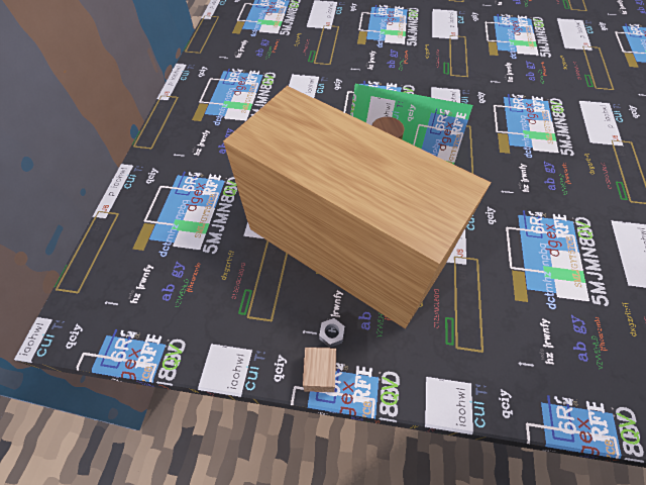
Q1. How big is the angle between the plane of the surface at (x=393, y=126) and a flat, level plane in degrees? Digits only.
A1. 0

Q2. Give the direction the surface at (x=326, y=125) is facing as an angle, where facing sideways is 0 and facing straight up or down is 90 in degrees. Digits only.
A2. 90

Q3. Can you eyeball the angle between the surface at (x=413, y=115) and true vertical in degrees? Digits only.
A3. 28

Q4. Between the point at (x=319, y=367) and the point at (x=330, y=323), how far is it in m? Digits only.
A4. 0.04

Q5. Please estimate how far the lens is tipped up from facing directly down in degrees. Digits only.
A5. 31

